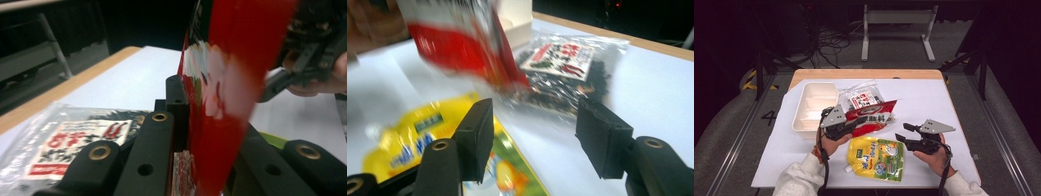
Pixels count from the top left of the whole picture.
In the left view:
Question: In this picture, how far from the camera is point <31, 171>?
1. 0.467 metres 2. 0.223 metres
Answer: 2.

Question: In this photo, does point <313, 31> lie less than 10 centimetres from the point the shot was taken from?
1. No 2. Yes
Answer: 1.

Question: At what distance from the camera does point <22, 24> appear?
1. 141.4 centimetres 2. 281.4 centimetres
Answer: 1.

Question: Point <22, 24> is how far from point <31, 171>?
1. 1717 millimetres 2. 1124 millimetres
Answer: 1.

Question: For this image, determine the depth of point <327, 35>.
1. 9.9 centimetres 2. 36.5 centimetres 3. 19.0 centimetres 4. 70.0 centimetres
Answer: 3.

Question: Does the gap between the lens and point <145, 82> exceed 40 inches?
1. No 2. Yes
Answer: 1.

